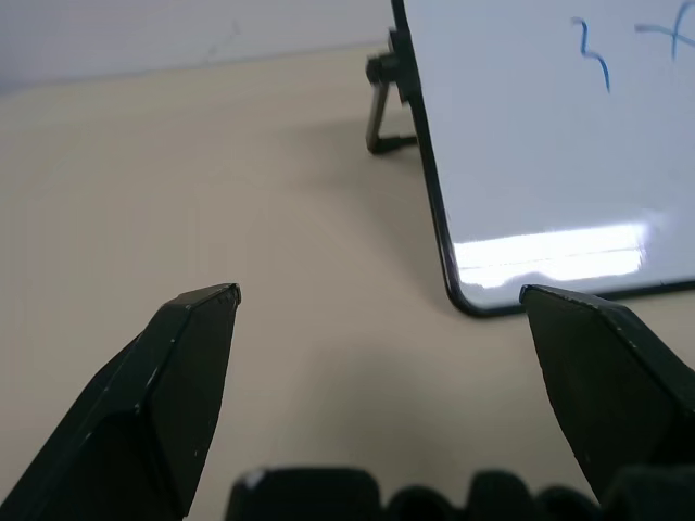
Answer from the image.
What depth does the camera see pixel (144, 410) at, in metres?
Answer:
0.059
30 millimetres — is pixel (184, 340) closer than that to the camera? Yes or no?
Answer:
no
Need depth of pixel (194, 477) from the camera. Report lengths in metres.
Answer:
0.073
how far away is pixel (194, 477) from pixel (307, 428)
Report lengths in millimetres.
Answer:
55
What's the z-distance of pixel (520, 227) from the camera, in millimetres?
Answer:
172
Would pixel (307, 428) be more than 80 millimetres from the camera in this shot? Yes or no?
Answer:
yes
